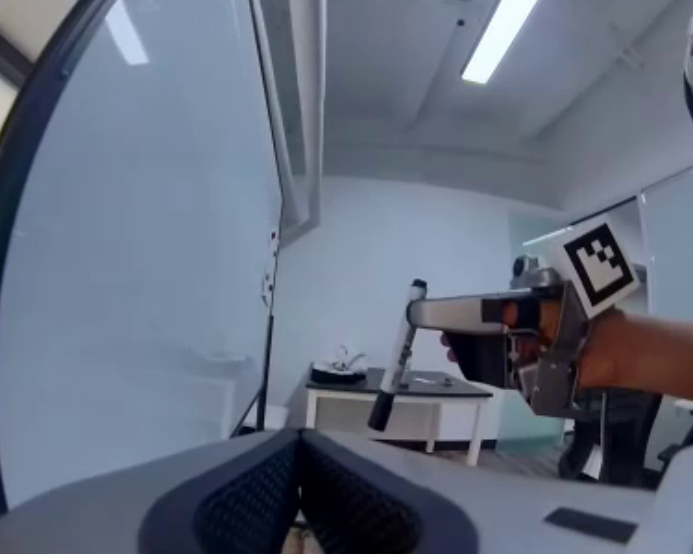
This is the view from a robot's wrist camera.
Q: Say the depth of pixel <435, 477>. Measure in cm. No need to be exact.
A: 7 cm
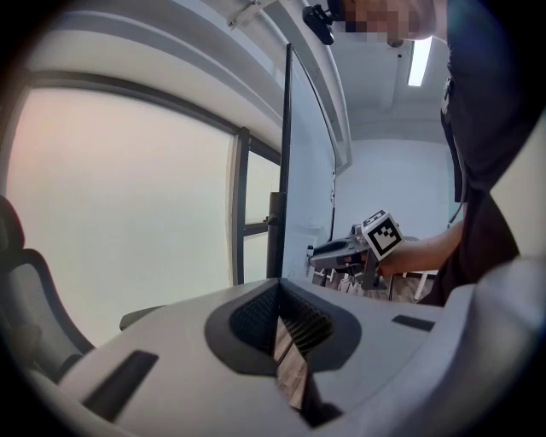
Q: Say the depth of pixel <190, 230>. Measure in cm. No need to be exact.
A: 80 cm
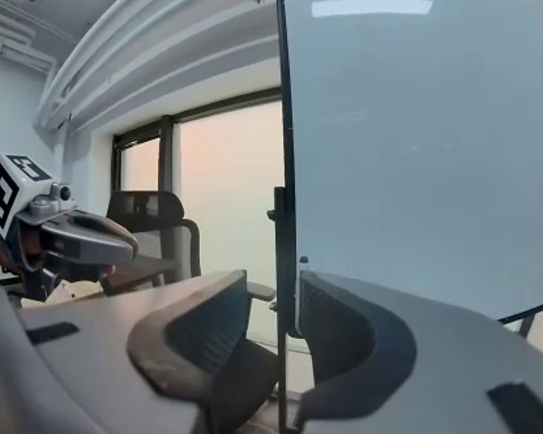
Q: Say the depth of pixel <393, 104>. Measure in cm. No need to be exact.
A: 29 cm
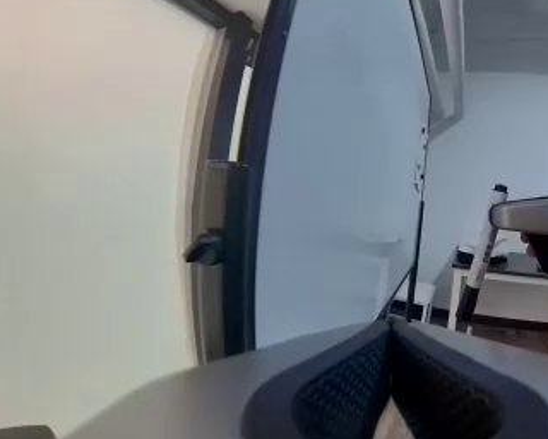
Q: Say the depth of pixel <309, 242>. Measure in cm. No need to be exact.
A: 29 cm
